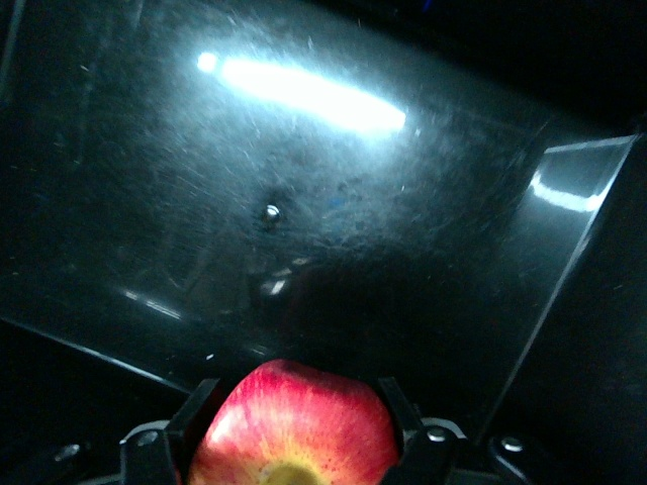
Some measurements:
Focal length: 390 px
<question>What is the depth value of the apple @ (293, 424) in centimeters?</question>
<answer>Around 11.8 centimeters.</answer>
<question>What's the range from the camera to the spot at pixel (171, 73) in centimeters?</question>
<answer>Around 19.1 centimeters.</answer>
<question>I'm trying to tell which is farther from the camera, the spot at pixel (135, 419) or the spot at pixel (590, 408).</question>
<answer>The spot at pixel (135, 419).</answer>
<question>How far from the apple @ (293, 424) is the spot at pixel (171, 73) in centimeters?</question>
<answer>Around 17.0 centimeters.</answer>
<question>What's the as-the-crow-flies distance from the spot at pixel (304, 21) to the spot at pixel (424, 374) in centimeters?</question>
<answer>Around 19.1 centimeters.</answer>
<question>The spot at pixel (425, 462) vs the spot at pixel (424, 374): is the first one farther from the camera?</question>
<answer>Nope.</answer>
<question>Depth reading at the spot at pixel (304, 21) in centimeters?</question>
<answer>Around 18.6 centimeters.</answer>
